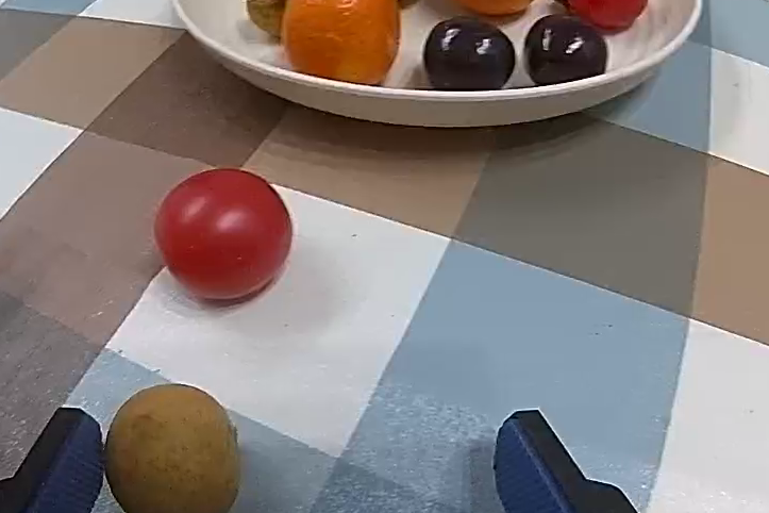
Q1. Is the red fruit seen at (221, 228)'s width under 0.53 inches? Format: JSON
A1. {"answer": false}

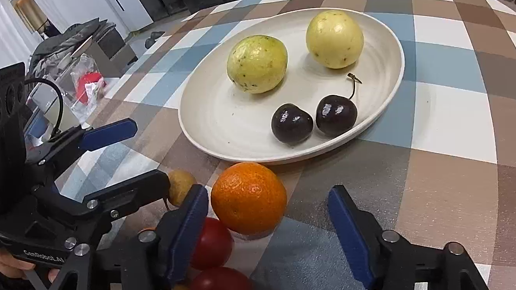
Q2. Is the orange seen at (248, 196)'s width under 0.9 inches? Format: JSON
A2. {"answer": false}

